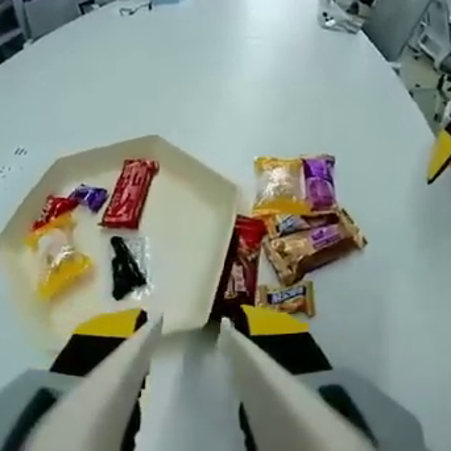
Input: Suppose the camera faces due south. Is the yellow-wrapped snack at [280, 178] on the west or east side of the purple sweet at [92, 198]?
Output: west
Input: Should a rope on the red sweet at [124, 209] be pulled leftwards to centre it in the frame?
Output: no
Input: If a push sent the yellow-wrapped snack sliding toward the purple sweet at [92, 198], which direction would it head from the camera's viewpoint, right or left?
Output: left
